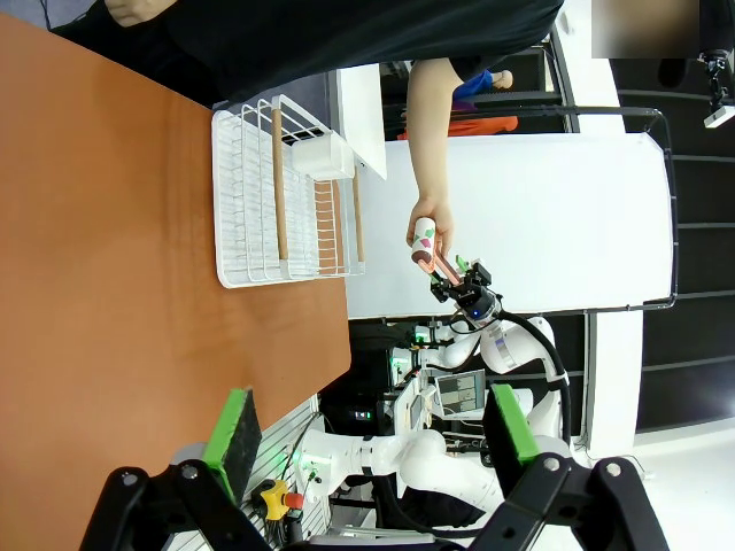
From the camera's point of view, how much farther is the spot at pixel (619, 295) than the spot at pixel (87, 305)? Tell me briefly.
Around 1.318 metres deeper.
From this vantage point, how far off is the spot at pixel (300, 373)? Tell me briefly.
The spot at pixel (300, 373) sits about 0.928 metres away.
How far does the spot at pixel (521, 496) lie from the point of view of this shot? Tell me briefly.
Estimated at 0.093 metres.
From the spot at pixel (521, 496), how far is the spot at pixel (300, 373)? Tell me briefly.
My estimate is 0.871 metres.
